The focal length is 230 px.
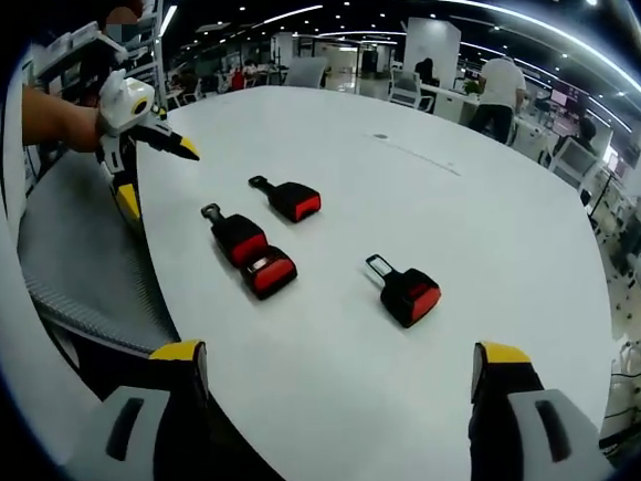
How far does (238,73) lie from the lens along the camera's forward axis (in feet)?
9.864

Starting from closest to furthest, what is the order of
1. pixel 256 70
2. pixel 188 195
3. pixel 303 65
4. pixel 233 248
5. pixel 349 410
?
pixel 349 410 < pixel 233 248 < pixel 188 195 < pixel 303 65 < pixel 256 70

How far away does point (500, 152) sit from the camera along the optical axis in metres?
0.714

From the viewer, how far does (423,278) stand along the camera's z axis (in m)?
0.225

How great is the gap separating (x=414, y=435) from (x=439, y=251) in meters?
0.236

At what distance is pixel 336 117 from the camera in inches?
27.74

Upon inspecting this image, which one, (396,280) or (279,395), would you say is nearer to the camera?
(279,395)

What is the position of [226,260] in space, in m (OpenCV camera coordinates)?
(-0.119, 0.024, 0.277)

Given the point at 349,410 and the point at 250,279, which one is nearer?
the point at 349,410

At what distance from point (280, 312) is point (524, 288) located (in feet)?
1.122

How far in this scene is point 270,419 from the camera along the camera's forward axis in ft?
0.484

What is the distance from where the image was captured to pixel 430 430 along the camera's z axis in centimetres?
13.3

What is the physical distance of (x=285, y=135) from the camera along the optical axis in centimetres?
57.0

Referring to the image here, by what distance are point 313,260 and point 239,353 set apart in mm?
138

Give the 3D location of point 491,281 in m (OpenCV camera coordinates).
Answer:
(0.233, 0.054, 0.255)

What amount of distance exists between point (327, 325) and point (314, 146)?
429 millimetres

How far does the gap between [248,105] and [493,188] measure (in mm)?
989

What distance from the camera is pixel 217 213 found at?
13.25 inches

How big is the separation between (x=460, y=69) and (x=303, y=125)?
4123mm

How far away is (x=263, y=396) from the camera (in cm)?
16.3

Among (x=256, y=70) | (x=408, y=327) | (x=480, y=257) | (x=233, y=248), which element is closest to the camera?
(x=408, y=327)

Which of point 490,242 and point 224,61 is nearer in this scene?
point 490,242

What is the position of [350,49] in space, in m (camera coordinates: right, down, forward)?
(0.543, -3.719, 3.396)
